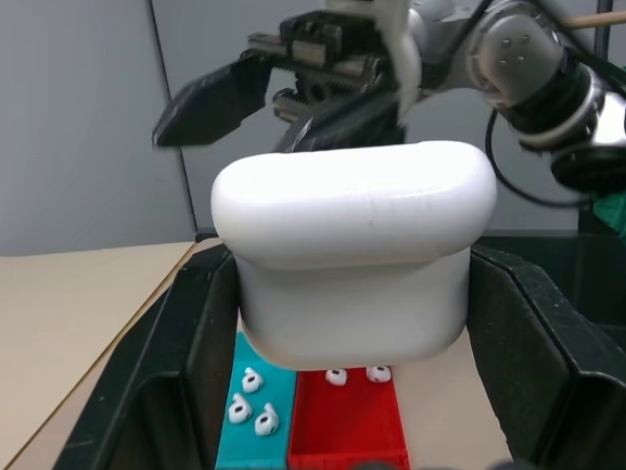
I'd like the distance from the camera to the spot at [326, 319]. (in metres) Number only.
0.090
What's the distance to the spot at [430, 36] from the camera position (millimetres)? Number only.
274
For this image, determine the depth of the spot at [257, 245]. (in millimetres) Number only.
75
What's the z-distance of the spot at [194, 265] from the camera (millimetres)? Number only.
85
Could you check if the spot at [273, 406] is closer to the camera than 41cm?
yes
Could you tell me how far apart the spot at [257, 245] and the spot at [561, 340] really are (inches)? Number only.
2.0
